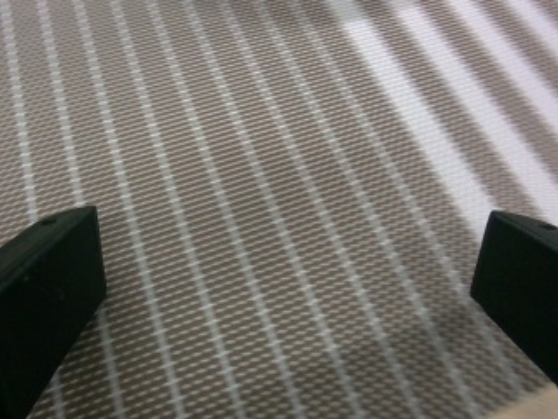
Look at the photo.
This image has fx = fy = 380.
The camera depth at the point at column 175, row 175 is 11.1 centimeters.
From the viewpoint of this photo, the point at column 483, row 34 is 14.7 centimeters away.
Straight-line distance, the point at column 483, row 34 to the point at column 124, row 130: 13.6 centimeters.
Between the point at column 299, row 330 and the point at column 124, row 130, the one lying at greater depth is the point at column 124, row 130.
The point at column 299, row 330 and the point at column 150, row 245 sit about 4.5 centimeters from each other.
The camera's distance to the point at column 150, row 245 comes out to 10.1 centimeters.
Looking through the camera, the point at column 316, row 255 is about 10.4 centimeters away.
